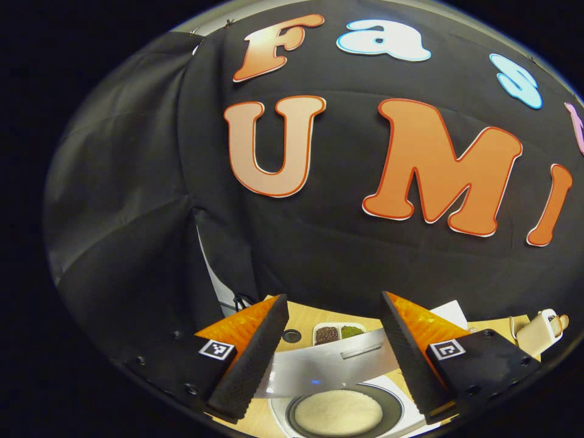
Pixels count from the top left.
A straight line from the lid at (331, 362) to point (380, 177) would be 399 millimeters long.
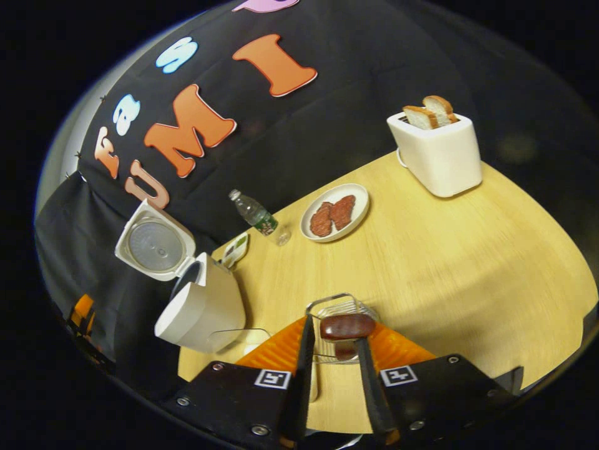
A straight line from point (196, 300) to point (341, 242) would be 352 millimeters long.
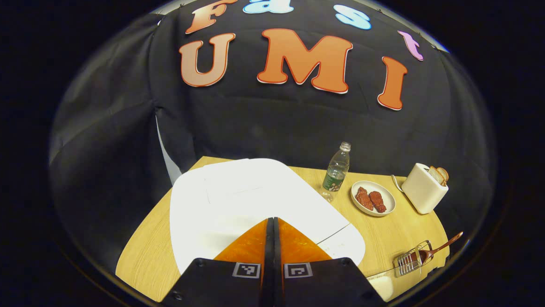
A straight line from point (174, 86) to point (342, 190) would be 1046 millimeters long.
